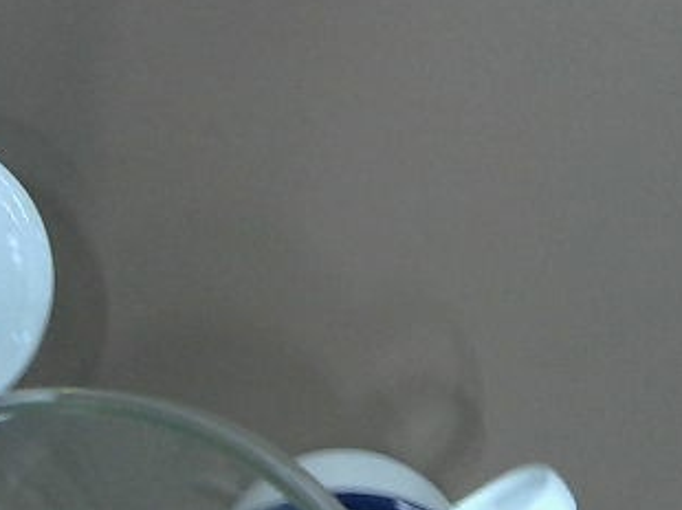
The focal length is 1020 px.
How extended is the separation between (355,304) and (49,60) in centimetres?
14.7

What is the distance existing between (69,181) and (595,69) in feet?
0.659

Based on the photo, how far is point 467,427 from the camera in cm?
37.8

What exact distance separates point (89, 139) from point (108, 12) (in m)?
0.049

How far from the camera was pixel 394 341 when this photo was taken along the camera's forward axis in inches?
14.92

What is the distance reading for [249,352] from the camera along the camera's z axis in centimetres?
38.0

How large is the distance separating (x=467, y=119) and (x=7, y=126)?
0.564 feet

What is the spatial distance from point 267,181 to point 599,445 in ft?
0.512

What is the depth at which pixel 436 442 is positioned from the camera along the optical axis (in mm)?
378

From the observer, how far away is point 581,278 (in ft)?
1.237

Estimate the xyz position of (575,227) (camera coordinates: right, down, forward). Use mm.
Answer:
(87, -10, 377)

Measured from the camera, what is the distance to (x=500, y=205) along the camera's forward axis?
0.378m

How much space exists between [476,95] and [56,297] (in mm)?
174

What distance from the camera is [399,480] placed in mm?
362

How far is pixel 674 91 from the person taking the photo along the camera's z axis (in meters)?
0.376

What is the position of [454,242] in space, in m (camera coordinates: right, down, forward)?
(0.042, -0.005, 0.378)

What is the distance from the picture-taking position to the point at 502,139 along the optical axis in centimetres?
37.8

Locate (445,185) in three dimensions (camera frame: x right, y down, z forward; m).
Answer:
(0.039, -0.026, 0.378)
